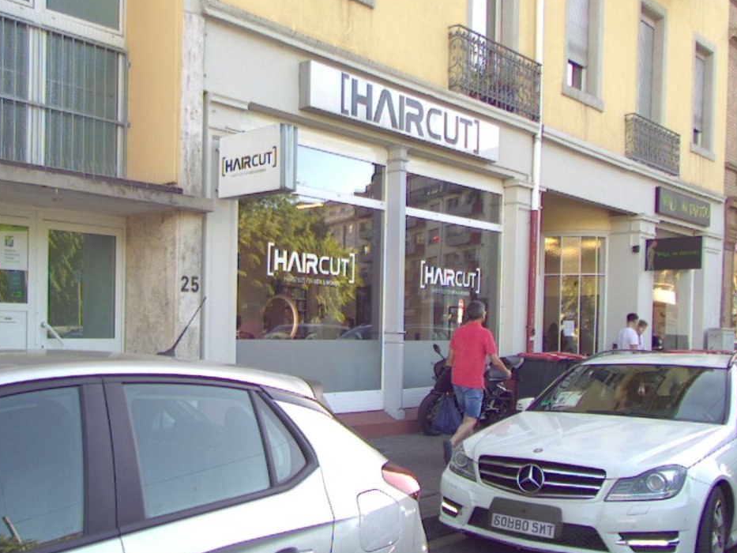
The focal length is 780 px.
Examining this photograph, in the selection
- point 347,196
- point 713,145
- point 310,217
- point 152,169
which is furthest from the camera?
point 713,145

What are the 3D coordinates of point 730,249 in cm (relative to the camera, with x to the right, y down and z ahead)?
(819, -55, 2030)

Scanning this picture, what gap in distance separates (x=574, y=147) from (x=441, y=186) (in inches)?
89.8

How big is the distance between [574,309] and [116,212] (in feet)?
35.6

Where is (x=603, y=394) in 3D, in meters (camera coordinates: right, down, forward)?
(2.08, 1.05, 7.61)

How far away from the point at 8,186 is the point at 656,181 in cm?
1362

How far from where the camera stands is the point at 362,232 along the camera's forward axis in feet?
34.3

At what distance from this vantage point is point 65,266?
890 centimetres

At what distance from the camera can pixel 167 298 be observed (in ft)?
24.9

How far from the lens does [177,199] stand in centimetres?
730

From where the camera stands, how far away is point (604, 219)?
16624 millimetres

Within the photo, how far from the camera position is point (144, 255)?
789 cm

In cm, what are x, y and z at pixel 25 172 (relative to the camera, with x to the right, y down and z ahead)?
(-277, -83, 604)

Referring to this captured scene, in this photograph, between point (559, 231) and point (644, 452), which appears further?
point (559, 231)

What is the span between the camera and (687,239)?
16362 millimetres

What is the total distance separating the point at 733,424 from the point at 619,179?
10.2 metres

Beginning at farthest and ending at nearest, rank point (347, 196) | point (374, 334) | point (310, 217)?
point (310, 217)
point (374, 334)
point (347, 196)

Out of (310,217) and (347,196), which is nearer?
(347,196)

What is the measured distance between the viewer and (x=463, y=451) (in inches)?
233

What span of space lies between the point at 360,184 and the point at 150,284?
330cm

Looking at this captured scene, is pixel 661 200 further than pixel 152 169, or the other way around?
pixel 661 200

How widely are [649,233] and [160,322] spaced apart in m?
11.8

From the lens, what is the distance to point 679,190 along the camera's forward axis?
1771cm
